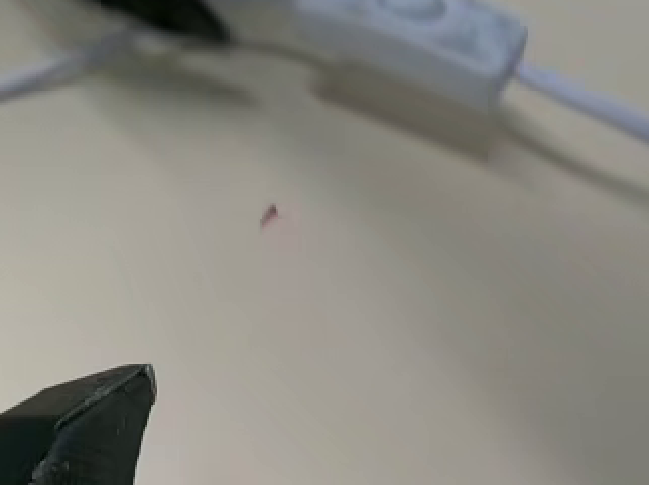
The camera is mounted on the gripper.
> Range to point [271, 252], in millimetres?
200 mm, roughly.
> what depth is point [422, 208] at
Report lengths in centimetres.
Roughly 21.2 cm from the viewpoint.
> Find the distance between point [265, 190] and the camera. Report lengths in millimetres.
Depth: 213 mm.
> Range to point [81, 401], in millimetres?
82 mm, roughly.
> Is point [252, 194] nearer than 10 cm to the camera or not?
No.
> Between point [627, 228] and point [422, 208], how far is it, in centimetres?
approx 5.5 cm
